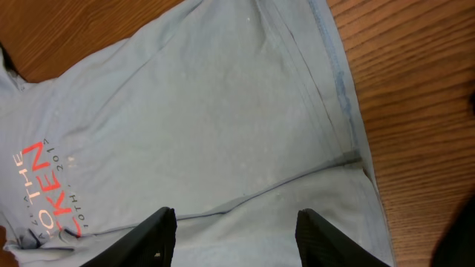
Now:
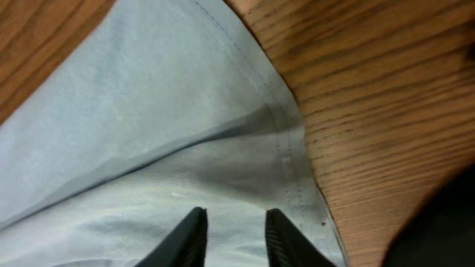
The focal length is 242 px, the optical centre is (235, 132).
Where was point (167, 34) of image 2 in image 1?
[288, 76]
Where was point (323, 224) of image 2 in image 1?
[375, 219]
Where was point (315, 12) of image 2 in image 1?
[374, 71]
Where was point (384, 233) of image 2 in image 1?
[427, 239]
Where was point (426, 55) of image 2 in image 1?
[443, 99]
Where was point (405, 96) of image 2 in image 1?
[433, 123]
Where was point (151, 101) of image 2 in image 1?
[268, 113]
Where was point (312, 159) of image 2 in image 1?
[368, 163]
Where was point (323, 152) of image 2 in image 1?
[377, 158]
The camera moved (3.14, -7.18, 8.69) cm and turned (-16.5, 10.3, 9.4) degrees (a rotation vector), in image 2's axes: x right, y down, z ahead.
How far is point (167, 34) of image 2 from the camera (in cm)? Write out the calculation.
Match in image 1: (288, 76)
Lens distortion: small
With the camera's turn undone = (288, 76) rotated by (16.5, -10.3, -9.4) degrees = (230, -8)
Shift in x = 230 - 167 = 63 px
Pixels from centre = 230 - 235 = -5 px
Depth = (focal length * move right - pixels from centre * move ahead) / shift = (242 * 3.14 - (-5) * 8.69) / 63 = (759.88 - (-43.45)) / 63 = 803.33 / 63 = 12.8 cm
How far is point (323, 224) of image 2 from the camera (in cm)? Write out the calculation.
Match in image 1: (375, 219)
Lens distortion: small
With the camera's turn undone = (375, 219) rotated by (16.5, -10.3, -9.4) degrees = (322, 125)
Shift in y = 125 - 224 = -99 px
Pixels from centre = 125 - 132 = -7 px
Depth = (focal length * move down - pixels from centre * move ahead) / shift = (242 * (-7.18) - (-7) * 8.69) / (-99) = (-1737.56 - (-60.83)) / (-99) = -1676.73 / (-99) = 16.9 cm
